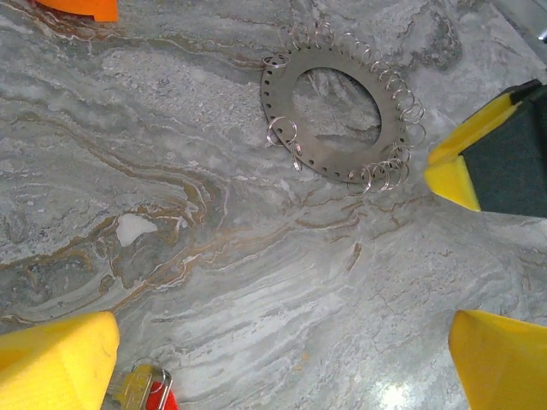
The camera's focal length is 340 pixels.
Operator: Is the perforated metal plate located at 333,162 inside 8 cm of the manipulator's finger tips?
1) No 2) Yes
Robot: 1
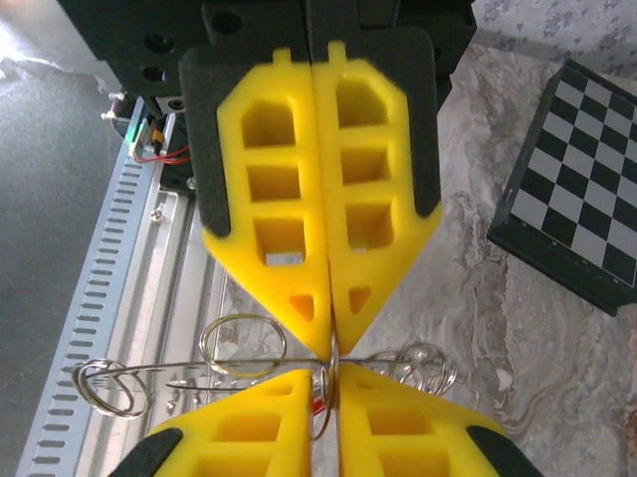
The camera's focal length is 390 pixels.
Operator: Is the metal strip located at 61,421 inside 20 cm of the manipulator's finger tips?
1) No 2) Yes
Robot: 1
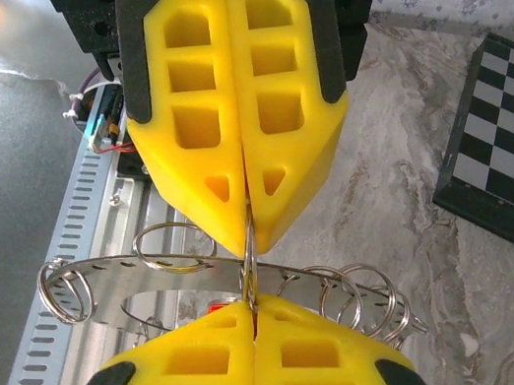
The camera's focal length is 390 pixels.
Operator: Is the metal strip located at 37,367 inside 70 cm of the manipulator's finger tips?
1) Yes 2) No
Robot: 1
